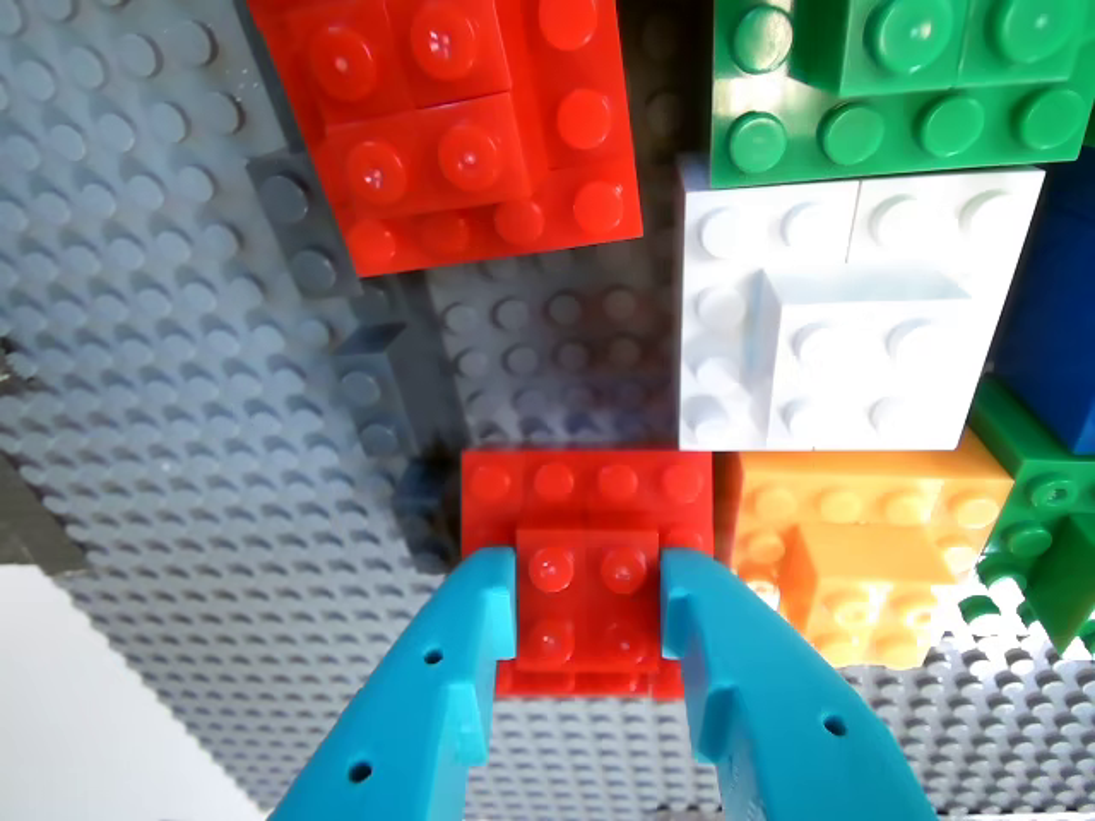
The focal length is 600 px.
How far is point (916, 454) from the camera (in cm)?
7.2
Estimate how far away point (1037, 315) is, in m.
0.071
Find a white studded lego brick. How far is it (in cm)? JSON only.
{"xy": [861, 358], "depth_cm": 5.2}
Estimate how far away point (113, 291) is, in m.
0.091
